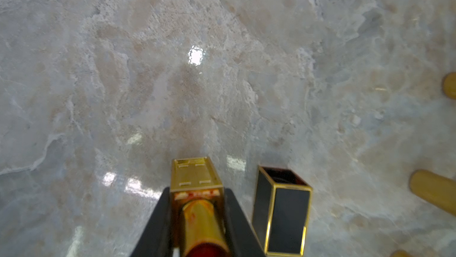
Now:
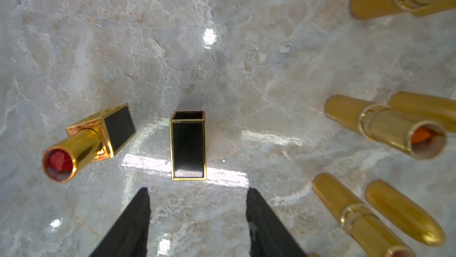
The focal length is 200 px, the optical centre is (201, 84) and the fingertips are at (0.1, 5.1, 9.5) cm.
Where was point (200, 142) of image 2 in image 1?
[303, 214]
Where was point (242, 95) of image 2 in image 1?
[332, 157]
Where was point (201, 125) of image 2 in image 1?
[308, 193]
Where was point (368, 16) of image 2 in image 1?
out of view
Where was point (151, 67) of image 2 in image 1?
[240, 113]
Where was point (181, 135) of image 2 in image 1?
[284, 203]
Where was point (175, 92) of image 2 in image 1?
[262, 144]
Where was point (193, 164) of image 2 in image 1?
[290, 237]
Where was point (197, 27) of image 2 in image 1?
[296, 78]
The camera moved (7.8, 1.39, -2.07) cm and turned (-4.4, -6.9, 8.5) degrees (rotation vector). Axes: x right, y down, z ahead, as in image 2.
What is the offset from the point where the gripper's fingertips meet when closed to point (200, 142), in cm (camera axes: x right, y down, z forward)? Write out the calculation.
Same point in image 1: (303, 214)
Lens distortion: small
With the camera's turn undone = (303, 214) rotated by (4.4, 6.9, -8.5) degrees = (348, 184)
Disparity in x = 348 - 200 = 148 px
Pixels from centre = 348 - 201 = 147 px
Depth = (focal length * move right - pixels from centre * move ahead) / disparity = (200 * 7.8 - 147 * (-2.07)) / 148 = (1560 - (-304.29)) / 148 = 1864.29 / 148 = 12.6 cm
Right of the camera ≈ -0.1 cm
Down from the camera ≈ 3.4 cm
Offset = (right, down, depth) - fingertips = (-0.1, 3.4, 12.6) - (0.1, 5.1, 9.5) = (-0.2, -1.7, 3.1) cm
Between the fingers? no
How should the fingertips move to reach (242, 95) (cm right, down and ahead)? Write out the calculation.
Same point in image 1: (332, 157)
Lens distortion: small
With the camera's turn undone = (332, 157) rotated by (4.4, 6.9, -8.5) degrees = (375, 123)
Disparity in x = 375 - 242 = 133 px
Pixels from centre = 375 - 201 = 174 px
Depth = (focal length * move right - pixels from centre * move ahead) / disparity = (200 * 7.8 - 174 * (-2.07)) / 133 = (1560 - (-360.18)) / 133 = 1920.18 / 133 = 14.4 cm
Right of the camera = (x - centre x) * depth / focal length = (242 - 201) * 14.4 / 200 = 3.0 cm
Down from the camera = (y - centre y) * depth / focal length = (95 - 84) * 14.4 / 200 = 0.8 cm
Offset = (right, down, depth) - fingertips = (3.0, 0.8, 14.4) - (0.1, 5.1, 9.5) = (2.9, -4.3, 4.9) cm
Between the fingers? no
